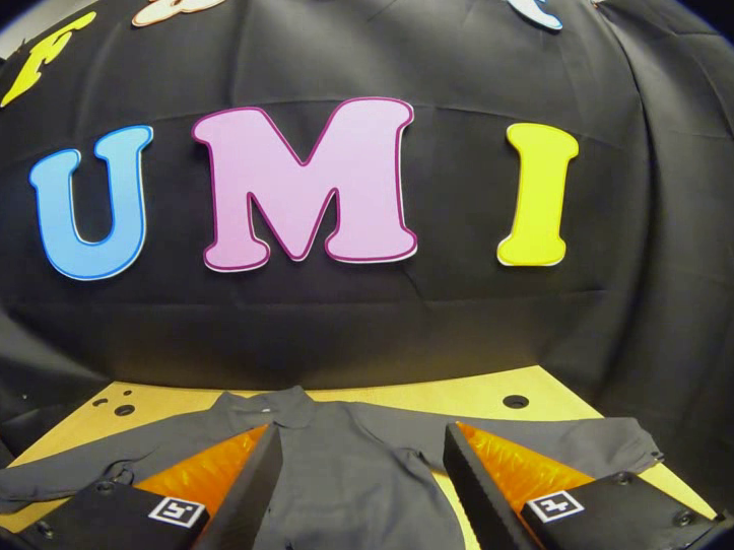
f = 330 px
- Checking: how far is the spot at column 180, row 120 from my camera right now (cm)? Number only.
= 45.1
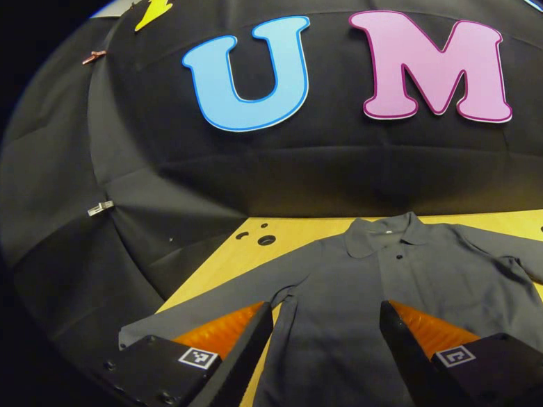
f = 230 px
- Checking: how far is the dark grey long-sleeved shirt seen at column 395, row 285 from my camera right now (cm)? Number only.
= 34.9
